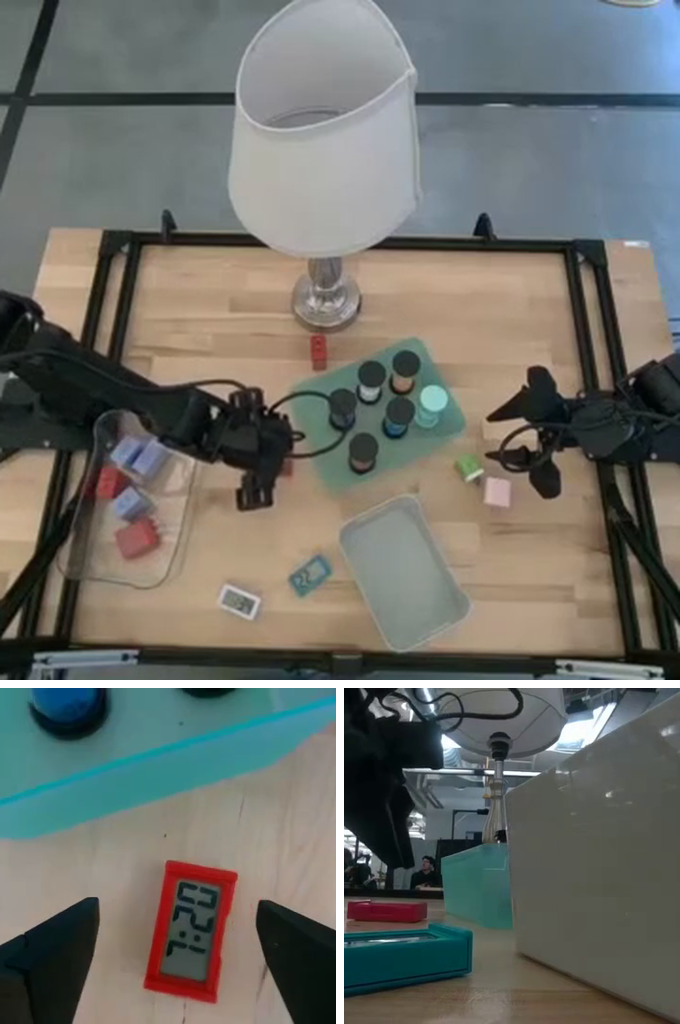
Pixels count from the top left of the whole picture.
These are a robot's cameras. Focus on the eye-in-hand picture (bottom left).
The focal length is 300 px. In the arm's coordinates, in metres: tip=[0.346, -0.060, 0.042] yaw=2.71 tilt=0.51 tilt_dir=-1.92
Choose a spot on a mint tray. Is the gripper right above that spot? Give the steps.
Mint tray: at (126, 764)
Where the gripper would land: (173, 910)
Error right in the image ≈ -0.015 m
Error up in the image ≈ 0.048 m
Image right, in the arm's axes = (cos(yaw), sin(yaw)) = (cos(2.71), sin(2.71)) = (-0.908, 0.418)
Image up, in the arm's axes = (-sin(yaw), cos(yaw)) = (-0.418, -0.908)
Move = error right × image right + error up × image up = -0.015 × (-0.908, 0.418) + 0.048 × (-0.418, -0.908) = (-0.006, -0.050) m
Goal = tip + move = (0.346, -0.060) + (-0.006, -0.050) = (0.340, -0.110) m
Length of the move = √((-0.006)² + (-0.050)²) = 0.050 m
Lined up (within 0.02 m)? 0.050 ≥ 0.02, so no
